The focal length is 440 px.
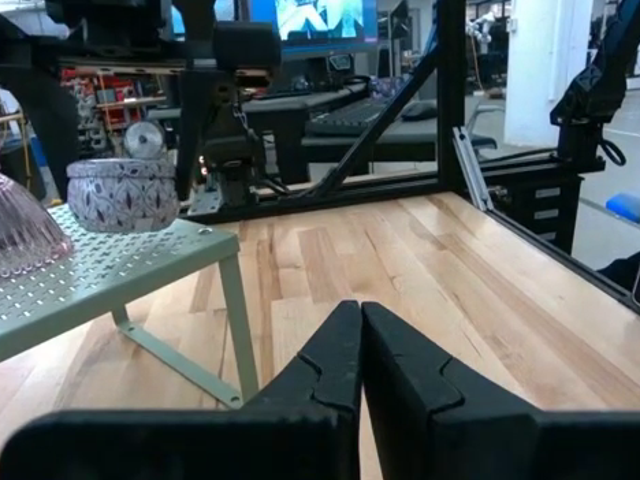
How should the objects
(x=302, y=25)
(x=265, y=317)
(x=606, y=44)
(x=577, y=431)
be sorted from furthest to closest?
1. (x=302, y=25)
2. (x=606, y=44)
3. (x=265, y=317)
4. (x=577, y=431)

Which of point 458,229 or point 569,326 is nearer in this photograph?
point 569,326

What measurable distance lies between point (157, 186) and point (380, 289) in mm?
284

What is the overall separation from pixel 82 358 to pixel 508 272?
433 mm

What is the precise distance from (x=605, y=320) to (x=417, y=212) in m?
0.327

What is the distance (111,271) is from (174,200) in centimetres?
5.2

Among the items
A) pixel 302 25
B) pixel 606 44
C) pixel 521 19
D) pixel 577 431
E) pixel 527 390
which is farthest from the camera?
pixel 521 19

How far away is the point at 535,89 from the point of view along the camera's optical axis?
330.8cm

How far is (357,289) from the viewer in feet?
1.560

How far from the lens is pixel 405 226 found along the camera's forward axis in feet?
2.065

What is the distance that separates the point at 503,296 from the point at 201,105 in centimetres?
33.3

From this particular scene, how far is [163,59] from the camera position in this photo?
0.263m

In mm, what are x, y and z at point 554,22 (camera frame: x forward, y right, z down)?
(3094, 1649, -1529)

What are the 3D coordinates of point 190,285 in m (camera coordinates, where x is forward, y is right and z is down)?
(0.528, -0.154, 0.054)

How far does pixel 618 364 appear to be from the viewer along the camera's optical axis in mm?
328

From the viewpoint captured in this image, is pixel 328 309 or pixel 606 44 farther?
pixel 606 44

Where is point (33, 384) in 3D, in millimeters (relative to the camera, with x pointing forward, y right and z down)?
(375, -246, 124)

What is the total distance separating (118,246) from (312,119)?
776 mm

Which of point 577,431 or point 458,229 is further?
point 458,229

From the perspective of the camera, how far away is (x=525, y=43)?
10.613 ft

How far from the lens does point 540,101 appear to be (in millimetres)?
3315

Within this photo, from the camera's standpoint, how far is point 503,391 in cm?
6.4

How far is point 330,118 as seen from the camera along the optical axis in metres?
1.009
